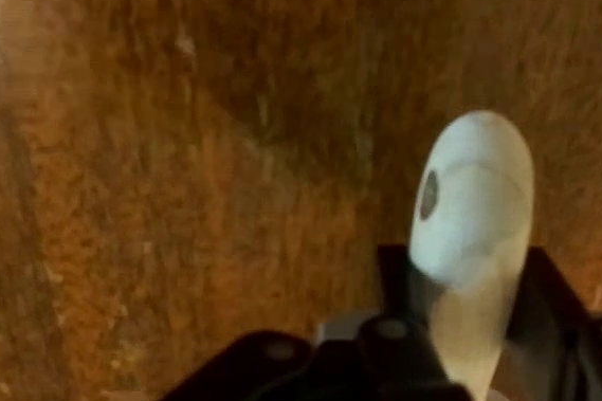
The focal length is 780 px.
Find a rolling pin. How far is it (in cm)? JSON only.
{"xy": [476, 212], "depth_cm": 14.6}
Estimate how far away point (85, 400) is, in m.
0.200
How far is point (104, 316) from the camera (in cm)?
18.6
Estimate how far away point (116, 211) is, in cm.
17.1
